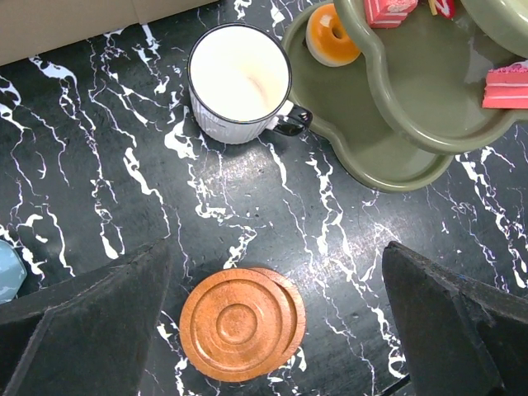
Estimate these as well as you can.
- How far apart sideways are the gripper tips and the white mug located at (239, 70), and in what direction?
- Just about 1.3 inches left.
- Along the gripper's pointing direction, would the wooden saucer located at (237, 326) lie beyond a 2.7 inches advance? Yes or no?
- no
- In this picture, the wooden saucer located at (237, 326) is left of the gripper or right?
- Left for the wooden saucer located at (237, 326).
- How far forward along the tool axis does the white mug located at (239, 70) sit relative to the gripper's fingertips?
- 7.8 inches in the pointing direction.
